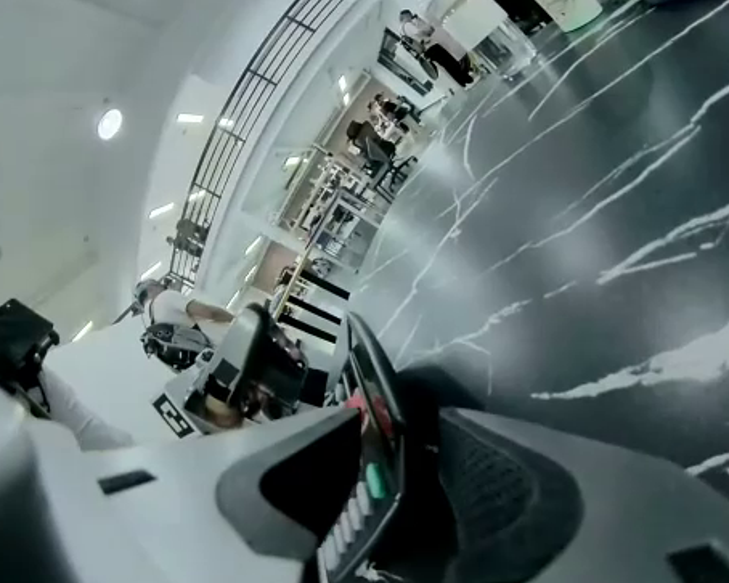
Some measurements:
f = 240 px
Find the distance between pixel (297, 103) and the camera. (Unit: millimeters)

3821 millimeters

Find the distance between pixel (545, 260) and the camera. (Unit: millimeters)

104 millimeters

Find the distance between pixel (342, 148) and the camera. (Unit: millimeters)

4814 millimeters

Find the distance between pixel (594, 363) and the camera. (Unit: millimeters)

64 millimeters

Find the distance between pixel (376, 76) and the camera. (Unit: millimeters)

4118 millimeters

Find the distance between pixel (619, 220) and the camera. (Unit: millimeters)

72 millimeters

